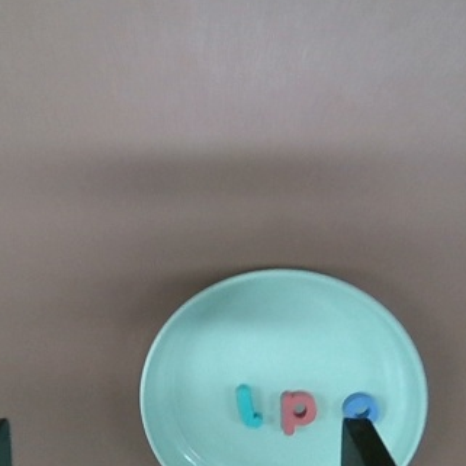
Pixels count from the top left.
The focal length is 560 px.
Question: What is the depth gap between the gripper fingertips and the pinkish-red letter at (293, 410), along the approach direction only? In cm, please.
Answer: 23.8 cm.

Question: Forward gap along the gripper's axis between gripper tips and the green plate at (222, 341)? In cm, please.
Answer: 23.7 cm.

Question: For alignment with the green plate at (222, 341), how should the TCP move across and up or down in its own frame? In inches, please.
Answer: 0.7 in right and 1.9 in down.

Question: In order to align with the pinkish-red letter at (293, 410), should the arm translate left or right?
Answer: Right.

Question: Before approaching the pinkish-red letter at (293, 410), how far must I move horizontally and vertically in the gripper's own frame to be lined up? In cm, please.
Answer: 6.8 cm right and 9.9 cm down.

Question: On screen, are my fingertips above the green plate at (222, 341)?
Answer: No.

